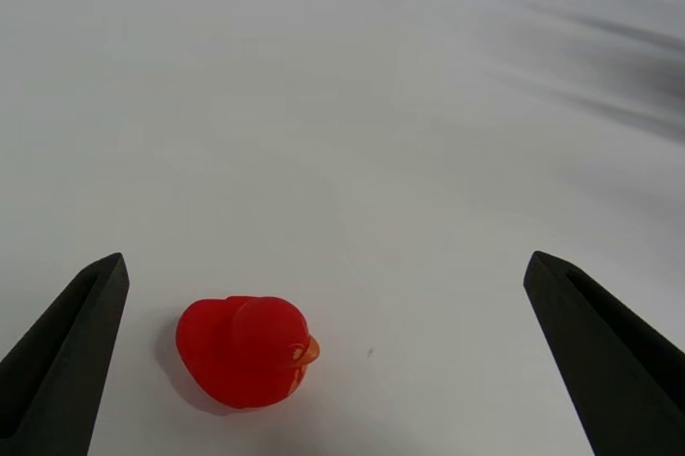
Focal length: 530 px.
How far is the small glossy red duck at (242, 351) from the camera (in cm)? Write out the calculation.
True size ≈ 5.1 cm
Opposite edges: (182, 359), (318, 343)
Size in the image = √((318 − 182)² + (359 − 343)²) = 137 px
Depth = focal length × true size / size in the image = 530 × 5.1 / 137 = 19.7 cm
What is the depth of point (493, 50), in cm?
36.1
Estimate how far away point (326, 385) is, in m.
0.212
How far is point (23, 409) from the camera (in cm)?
8.2
